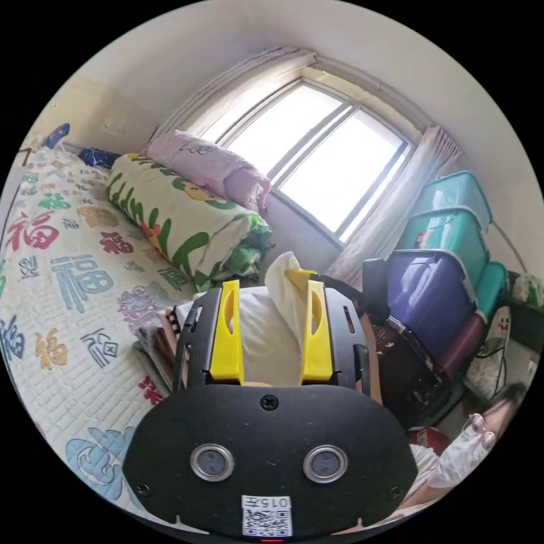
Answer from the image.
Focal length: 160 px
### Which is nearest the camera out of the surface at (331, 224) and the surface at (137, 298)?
Between the surface at (331, 224) and the surface at (137, 298), the one more in the foreground is the surface at (137, 298).

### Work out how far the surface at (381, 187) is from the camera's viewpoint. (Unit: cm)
The surface at (381, 187) is at a depth of 108.2 cm.

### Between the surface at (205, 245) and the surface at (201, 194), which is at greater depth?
When the surface at (205, 245) and the surface at (201, 194) are compared by camera distance, the farther is the surface at (201, 194).

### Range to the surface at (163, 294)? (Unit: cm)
The range from the camera to the surface at (163, 294) is 36.2 cm.

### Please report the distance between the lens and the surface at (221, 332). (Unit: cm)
The depth at the surface at (221, 332) is 7.6 cm.

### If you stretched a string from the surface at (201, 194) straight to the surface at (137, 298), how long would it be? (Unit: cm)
The actual distance between the surface at (201, 194) and the surface at (137, 298) is close to 39.8 cm.

